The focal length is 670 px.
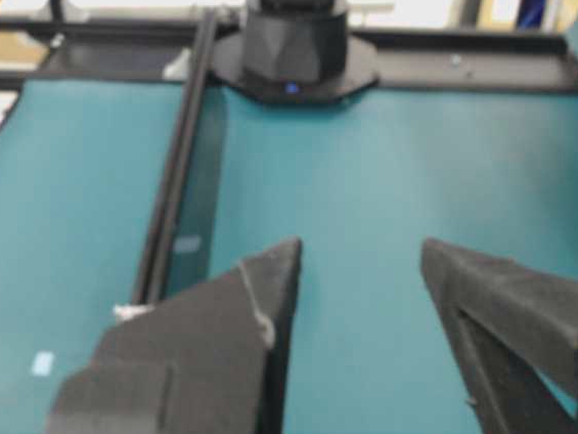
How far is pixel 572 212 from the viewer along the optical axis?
0.62m

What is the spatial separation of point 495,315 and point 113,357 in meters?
0.07

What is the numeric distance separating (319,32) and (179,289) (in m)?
0.39

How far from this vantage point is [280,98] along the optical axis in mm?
756

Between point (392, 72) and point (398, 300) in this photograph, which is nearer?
point (398, 300)

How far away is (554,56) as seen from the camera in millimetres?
899

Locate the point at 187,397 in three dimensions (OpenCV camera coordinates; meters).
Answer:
(-0.011, 0.020, 0.073)

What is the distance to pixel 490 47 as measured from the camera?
35.99 inches

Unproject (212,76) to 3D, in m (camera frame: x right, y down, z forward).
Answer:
(-0.093, -0.171, 0.808)

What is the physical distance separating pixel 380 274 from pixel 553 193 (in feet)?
0.72

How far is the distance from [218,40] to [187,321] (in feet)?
2.87

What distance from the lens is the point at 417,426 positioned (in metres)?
0.42

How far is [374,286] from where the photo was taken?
1.726 ft

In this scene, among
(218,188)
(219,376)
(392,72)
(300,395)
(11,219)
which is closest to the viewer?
(219,376)

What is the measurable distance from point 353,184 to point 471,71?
31.3 cm

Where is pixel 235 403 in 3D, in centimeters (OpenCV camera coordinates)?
(-0.6, 2.0, 7.2)

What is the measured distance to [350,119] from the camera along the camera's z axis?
29.34 inches

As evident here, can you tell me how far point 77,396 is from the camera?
71 millimetres

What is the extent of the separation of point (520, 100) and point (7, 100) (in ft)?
2.08

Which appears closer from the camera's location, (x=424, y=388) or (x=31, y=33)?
(x=424, y=388)

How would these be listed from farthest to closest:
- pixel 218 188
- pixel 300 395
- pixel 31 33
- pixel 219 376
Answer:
pixel 31 33 → pixel 218 188 → pixel 300 395 → pixel 219 376

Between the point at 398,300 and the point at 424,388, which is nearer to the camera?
the point at 424,388

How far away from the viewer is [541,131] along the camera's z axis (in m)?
0.74
